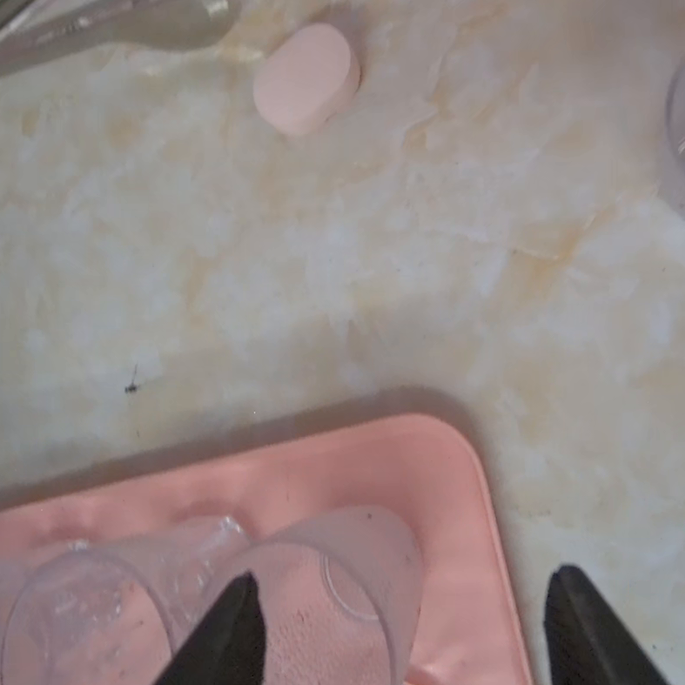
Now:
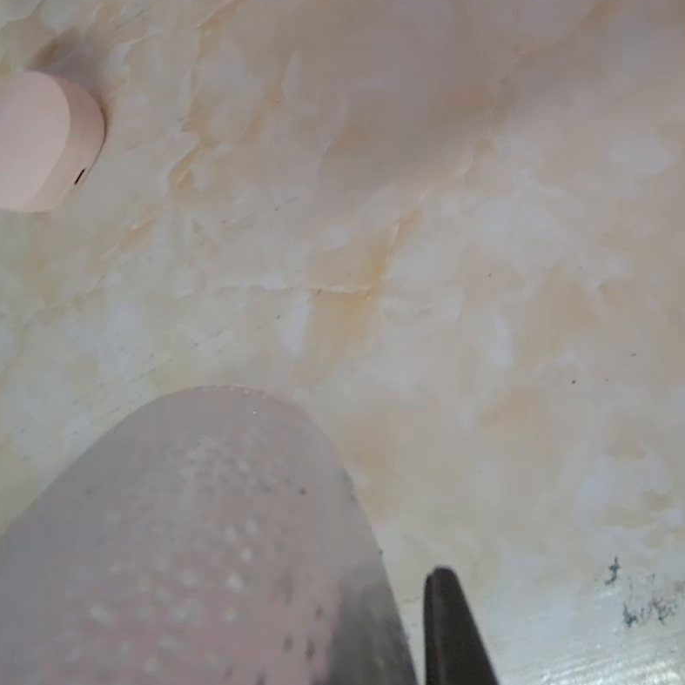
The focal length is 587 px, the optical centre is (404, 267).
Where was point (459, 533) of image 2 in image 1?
[596, 467]
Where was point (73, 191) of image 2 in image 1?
[322, 126]
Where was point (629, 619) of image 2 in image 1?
out of view
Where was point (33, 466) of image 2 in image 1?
[226, 339]
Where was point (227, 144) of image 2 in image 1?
[462, 120]
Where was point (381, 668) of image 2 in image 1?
on the gripper
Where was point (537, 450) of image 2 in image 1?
[676, 413]
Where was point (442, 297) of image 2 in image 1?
[620, 277]
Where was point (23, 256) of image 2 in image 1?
[259, 167]
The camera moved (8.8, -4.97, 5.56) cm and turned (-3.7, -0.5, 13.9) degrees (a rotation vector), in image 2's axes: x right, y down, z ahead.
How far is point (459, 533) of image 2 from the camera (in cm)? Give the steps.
Match in image 1: (596, 467)
Lens distortion: small, but non-square pixels can throw off triangulation
Estimated depth: about 22.5 cm
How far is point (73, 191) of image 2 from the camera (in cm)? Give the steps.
Match in image 1: (322, 126)
Lens distortion: small, but non-square pixels can throw off triangulation
Estimated depth: about 27.2 cm
